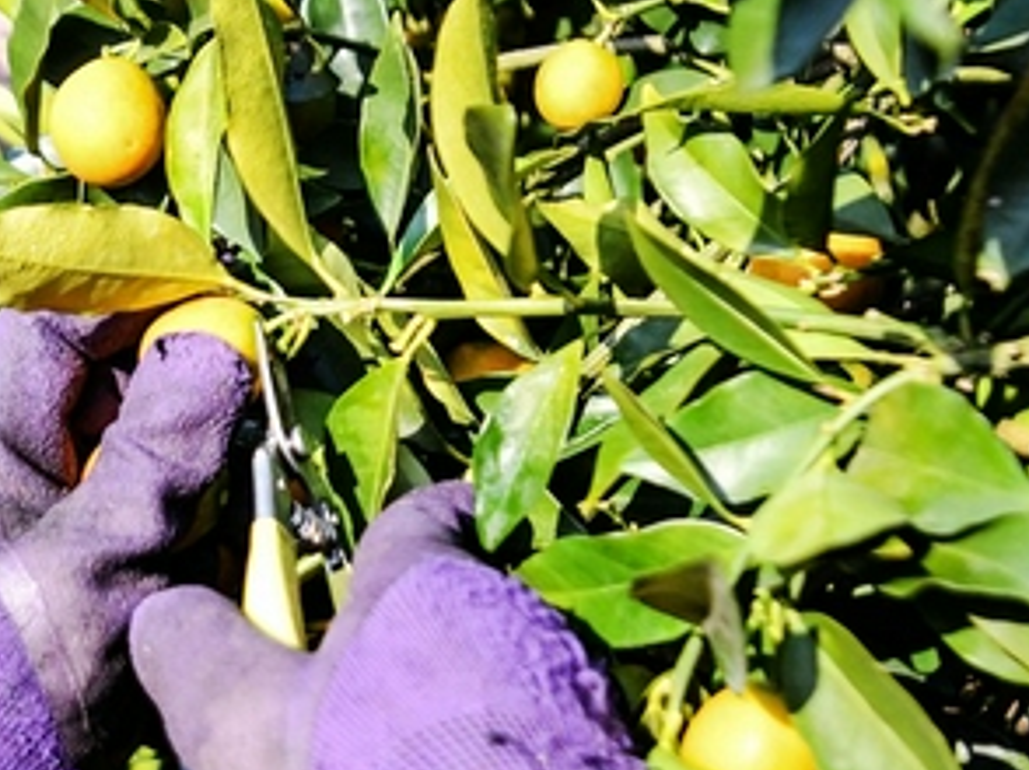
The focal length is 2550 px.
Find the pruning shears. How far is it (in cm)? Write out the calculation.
Location: (281, 516)
Edge pixels: (260, 330), (288, 645)
Size in the image = √((288 − 260)² + (645 − 330)²) = 316 px
Actual size ≈ 9.7 cm
Depth = focal length × actual size / size in the image = 2550 × 9.7 / 316 = 78.3 cm
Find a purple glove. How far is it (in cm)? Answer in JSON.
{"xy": [29, 586], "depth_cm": 80.5}
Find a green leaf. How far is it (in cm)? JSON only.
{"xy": [257, 99], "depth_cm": 75.0}
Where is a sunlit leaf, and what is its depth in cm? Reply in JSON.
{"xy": [82, 257], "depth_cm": 74.1}
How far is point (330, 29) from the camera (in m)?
0.87
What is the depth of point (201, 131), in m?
0.80
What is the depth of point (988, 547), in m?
0.64
